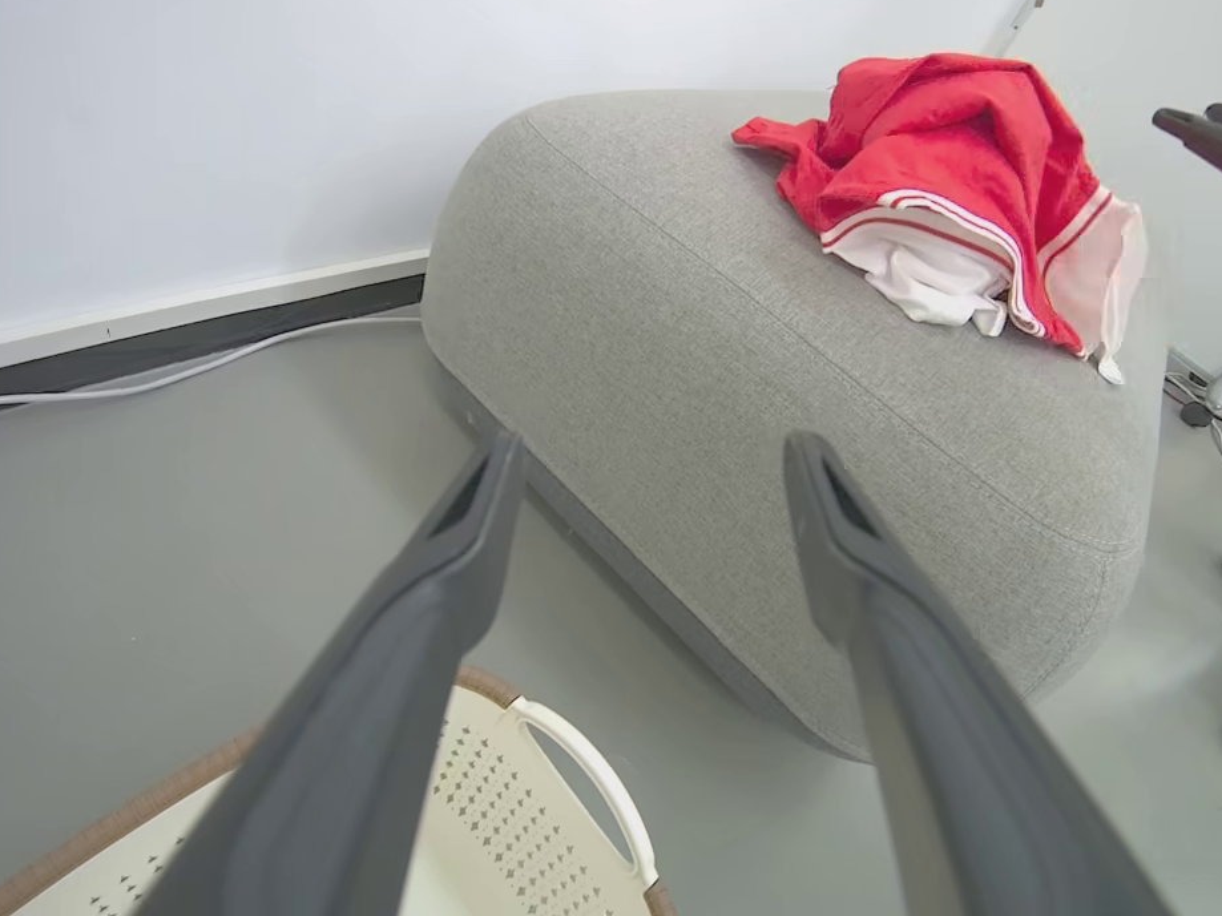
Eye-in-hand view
<question>i need the depth for the garment at (942,186)
Measure in cm.</question>
<answer>36.8</answer>
<question>What's the camera's distance to the basket at (516,858) (cm)?</question>
<answer>34.7</answer>
<question>What length does the garment at (942,186) have (cm)?</question>
<answer>26.1</answer>
<question>Please determine how far apart the garment at (942,186) and the basket at (516,858) are. Measure in cm.</question>
<answer>44.3</answer>
